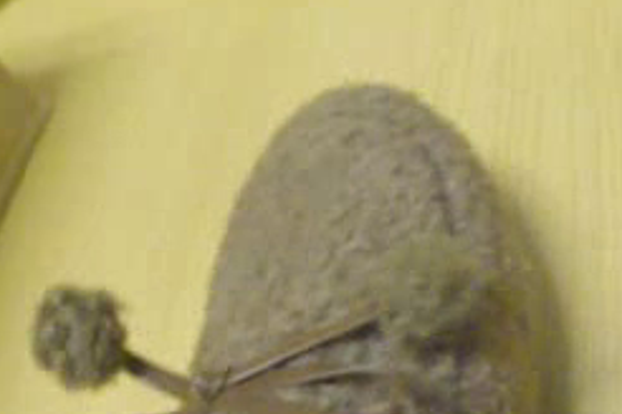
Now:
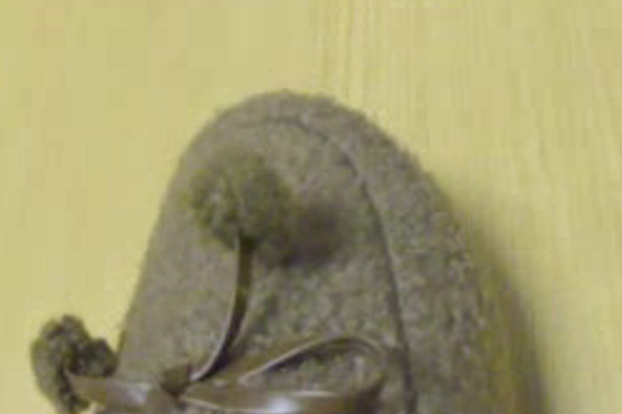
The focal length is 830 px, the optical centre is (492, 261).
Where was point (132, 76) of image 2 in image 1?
[610, 48]
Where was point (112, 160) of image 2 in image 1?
[611, 144]
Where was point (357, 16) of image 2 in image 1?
out of view
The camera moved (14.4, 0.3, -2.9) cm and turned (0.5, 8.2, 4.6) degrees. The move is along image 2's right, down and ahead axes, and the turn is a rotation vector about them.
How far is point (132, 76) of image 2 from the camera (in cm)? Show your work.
In image 1: (610, 48)
Lens distortion: too large to triangulate
Estimated depth ≈ 31.5 cm
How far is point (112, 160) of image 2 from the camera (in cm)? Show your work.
In image 1: (611, 144)
Lens distortion: too large to triangulate
Estimated depth ≈ 29.5 cm
